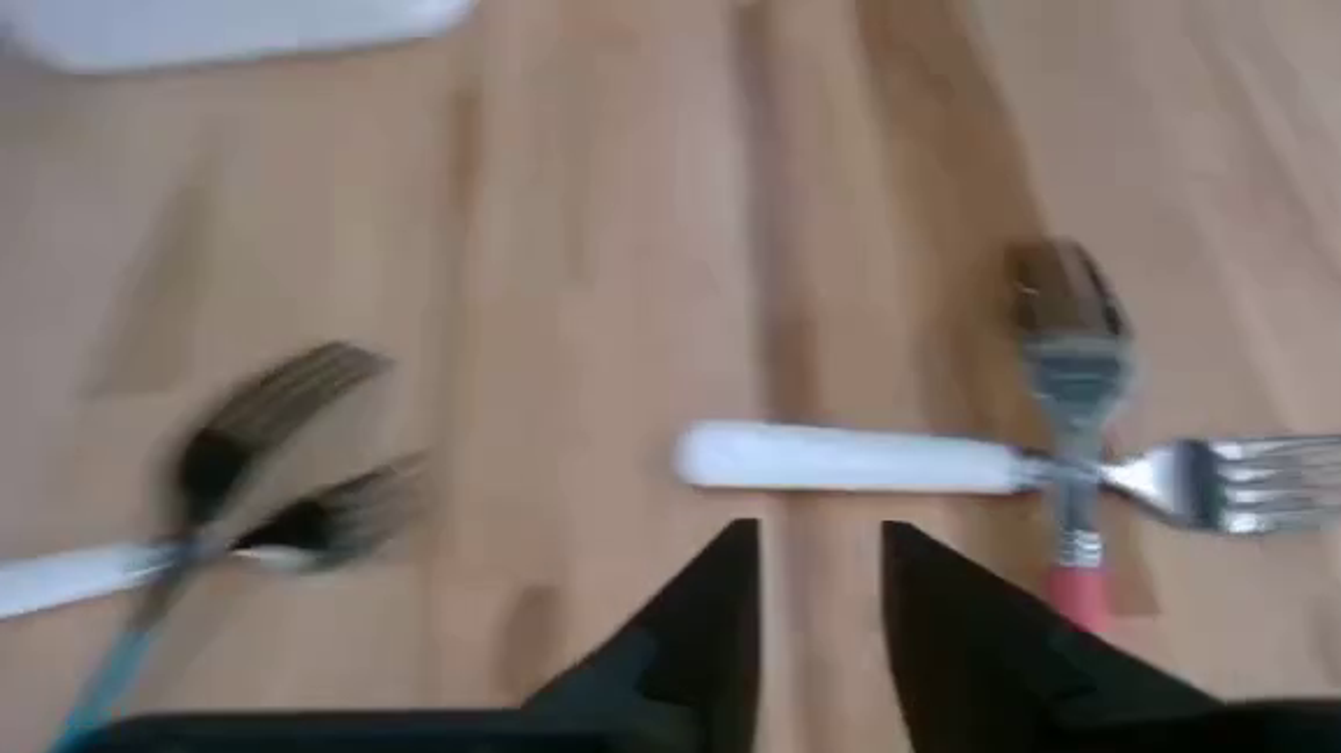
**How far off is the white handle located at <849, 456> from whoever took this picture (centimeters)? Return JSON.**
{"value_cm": 19.1}

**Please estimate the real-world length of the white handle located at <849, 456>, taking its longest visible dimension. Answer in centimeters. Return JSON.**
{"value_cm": 9.3}

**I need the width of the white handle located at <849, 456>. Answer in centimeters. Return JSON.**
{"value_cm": 1.5}

